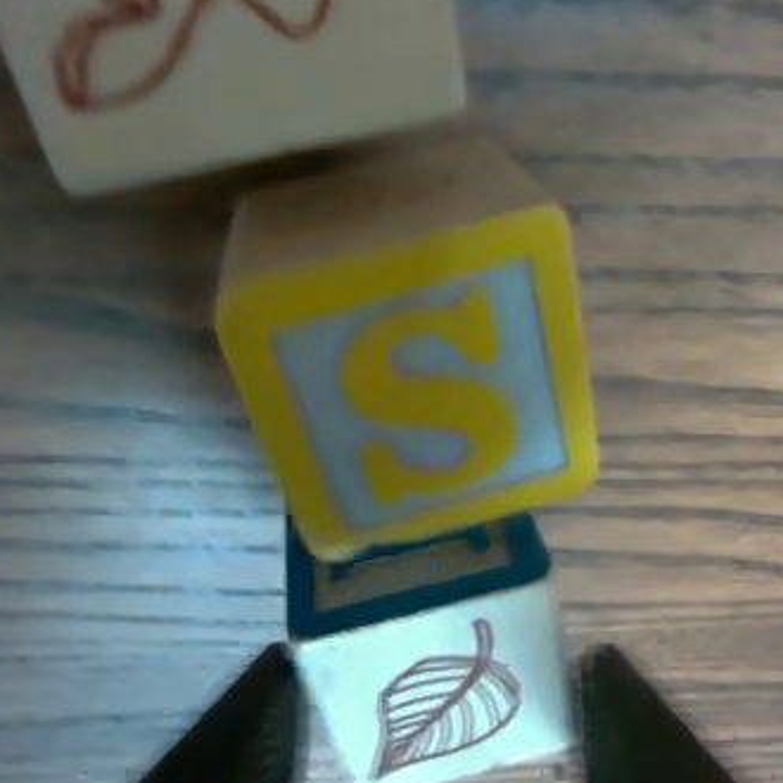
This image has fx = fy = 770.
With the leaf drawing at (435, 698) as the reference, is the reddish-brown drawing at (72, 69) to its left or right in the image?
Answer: left
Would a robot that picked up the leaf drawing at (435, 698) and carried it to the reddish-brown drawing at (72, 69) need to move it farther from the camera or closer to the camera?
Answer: closer
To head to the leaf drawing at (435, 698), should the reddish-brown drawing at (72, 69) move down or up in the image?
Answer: down
